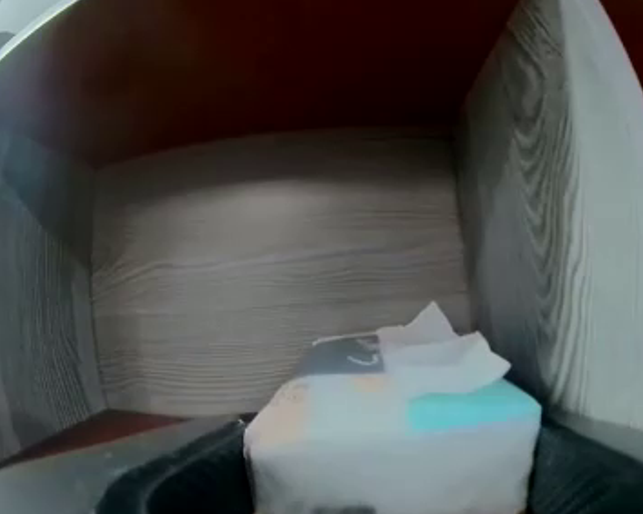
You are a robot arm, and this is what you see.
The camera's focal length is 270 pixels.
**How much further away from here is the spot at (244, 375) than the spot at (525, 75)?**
4.3in.

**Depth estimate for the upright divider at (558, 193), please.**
2.9in.

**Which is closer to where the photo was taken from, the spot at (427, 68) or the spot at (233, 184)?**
The spot at (427, 68).

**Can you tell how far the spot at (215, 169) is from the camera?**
8.1in.

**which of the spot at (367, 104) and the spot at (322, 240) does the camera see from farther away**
The spot at (322, 240).

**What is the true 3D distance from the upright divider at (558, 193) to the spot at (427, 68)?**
3.8in.

